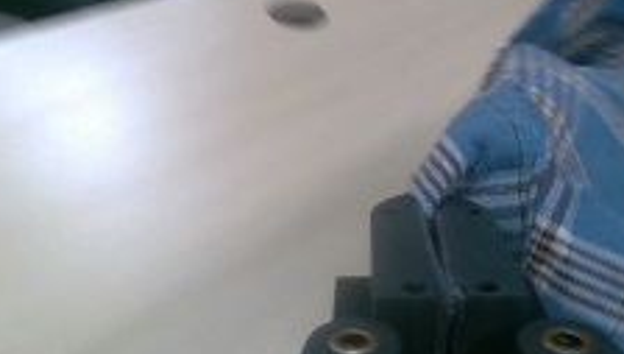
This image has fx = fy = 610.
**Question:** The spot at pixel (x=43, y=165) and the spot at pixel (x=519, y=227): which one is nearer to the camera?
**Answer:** the spot at pixel (x=519, y=227)

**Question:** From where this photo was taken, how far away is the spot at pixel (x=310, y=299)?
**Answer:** 303 mm

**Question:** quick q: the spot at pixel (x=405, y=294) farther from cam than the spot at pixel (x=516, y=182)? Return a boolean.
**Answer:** false

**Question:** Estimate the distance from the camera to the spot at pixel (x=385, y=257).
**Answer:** 89 mm

